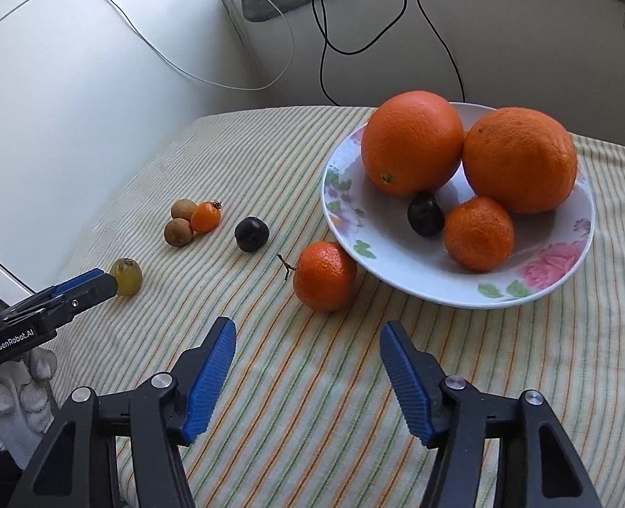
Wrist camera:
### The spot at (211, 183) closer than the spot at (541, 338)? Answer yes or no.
no

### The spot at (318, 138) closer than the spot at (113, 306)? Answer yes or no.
no

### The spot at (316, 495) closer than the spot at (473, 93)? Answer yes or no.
yes

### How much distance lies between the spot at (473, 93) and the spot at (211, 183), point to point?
roughly 43.4 cm

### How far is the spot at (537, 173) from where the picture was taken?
roughly 10.4 cm

